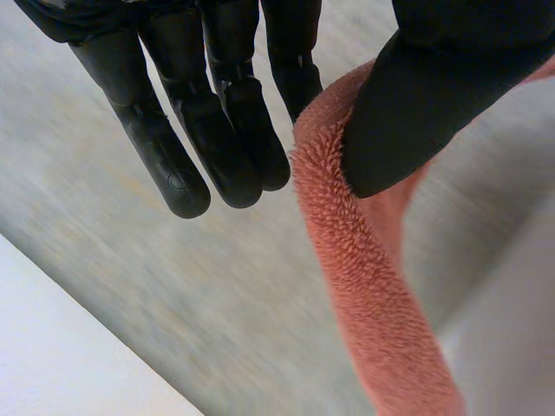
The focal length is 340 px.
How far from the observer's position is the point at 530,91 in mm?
608

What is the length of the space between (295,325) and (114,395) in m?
0.300

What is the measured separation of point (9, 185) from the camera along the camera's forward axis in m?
0.627

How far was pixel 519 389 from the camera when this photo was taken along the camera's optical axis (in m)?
0.374

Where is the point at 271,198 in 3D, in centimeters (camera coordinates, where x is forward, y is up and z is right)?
(60.8, 2.3, -1.2)

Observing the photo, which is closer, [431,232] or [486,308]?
[486,308]

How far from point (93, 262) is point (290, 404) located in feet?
1.405

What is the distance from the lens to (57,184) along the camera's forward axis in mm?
624

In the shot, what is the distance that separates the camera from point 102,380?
52.6cm

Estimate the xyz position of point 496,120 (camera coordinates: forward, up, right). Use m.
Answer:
(0.606, 0.164, 0.392)

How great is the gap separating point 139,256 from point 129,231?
4.7cm

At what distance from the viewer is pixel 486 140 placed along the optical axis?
23.78 inches

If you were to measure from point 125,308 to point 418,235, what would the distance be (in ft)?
1.751

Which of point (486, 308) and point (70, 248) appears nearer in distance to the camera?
point (486, 308)

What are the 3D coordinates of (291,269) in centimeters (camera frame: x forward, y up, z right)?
(59.7, -10.3, 2.4)

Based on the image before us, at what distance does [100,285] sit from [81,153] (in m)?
0.245

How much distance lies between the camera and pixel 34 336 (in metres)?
0.545

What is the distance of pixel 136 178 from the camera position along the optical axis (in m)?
0.619

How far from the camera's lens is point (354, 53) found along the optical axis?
2.047ft

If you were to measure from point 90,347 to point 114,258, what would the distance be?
0.150 metres
